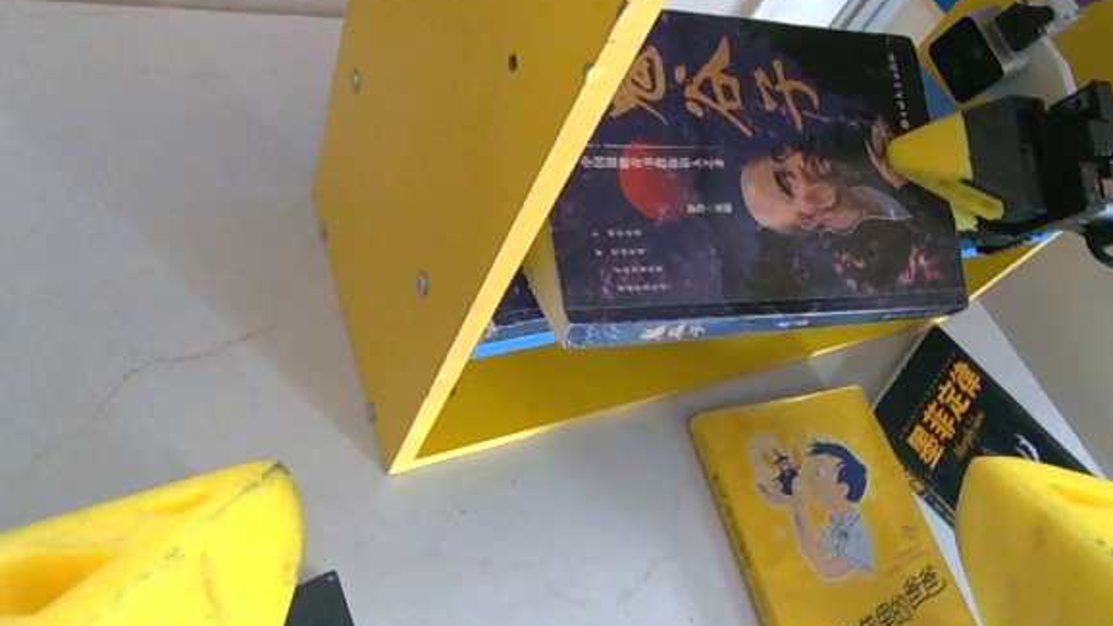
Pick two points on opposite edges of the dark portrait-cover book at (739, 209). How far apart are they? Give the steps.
Physical span ≈ 15.0 cm
Edge pixels: (721, 18), (752, 332)
Span in the image = √((752 - 721)² + (332 - 18)²) = 316 px
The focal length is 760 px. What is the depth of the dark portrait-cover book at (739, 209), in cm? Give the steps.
Depth = focal length · physical span / span in the image = 760 · 15.0 / 316 = 36.1 cm
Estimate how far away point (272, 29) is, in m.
0.580
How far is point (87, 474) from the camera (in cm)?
35.8
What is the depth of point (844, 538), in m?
0.488
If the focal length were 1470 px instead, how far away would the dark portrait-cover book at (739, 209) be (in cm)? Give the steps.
Depth = focal length · physical span / span in the image = 1470 · 15.0 / 316 = 69.8 cm
